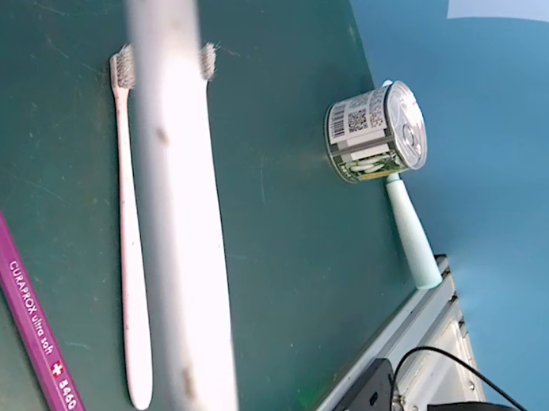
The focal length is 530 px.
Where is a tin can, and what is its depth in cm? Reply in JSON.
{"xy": [374, 126], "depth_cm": 44.3}
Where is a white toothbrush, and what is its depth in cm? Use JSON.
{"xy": [136, 307], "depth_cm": 27.7}
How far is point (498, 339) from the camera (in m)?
0.601
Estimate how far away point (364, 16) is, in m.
0.593
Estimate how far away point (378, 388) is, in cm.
43.5
